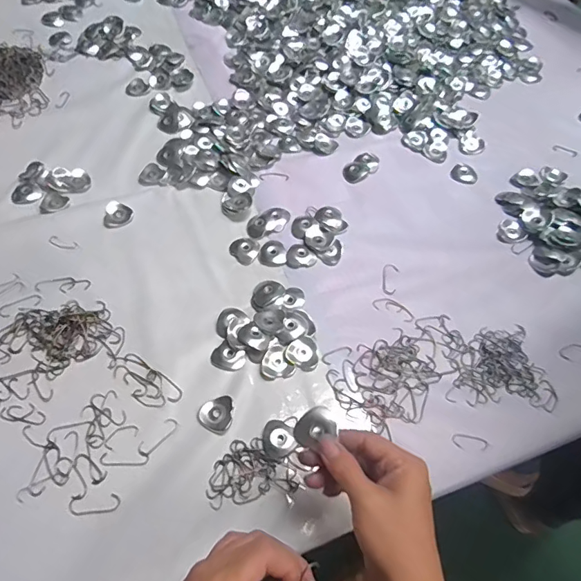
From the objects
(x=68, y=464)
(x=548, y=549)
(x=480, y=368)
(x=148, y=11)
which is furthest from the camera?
(x=548, y=549)

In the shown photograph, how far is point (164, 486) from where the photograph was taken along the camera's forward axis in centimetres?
42.1

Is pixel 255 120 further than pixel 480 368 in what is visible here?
Yes

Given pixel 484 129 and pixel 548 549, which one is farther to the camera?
pixel 548 549

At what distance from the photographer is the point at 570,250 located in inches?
22.33

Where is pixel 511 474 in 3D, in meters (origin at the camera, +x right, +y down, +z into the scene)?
(0.504, 0.420, 1.040)

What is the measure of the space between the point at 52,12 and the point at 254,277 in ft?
2.18

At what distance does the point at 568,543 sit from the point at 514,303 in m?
1.13

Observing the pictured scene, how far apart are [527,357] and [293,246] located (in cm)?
29.2

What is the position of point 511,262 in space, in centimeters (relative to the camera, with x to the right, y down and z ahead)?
(27.4, -3.5, 56.5)

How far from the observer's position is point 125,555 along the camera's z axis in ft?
1.28

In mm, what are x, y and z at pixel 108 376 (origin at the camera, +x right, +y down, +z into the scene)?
(-189, 89, 473)

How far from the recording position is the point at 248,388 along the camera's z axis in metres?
0.47

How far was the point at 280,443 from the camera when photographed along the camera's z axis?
1.448ft

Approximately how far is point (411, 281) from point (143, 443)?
1.134 ft

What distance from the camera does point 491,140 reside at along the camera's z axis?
0.68 meters

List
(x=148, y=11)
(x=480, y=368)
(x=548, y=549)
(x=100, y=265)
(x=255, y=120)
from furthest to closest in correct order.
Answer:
(x=548, y=549) → (x=148, y=11) → (x=255, y=120) → (x=100, y=265) → (x=480, y=368)

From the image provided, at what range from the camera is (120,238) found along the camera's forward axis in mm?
568

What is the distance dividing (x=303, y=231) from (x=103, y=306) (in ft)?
0.83

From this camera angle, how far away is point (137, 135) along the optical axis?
0.66 metres

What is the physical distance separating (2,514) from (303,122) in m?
0.60

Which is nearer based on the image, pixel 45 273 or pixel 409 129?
pixel 45 273

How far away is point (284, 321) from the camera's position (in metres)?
0.50
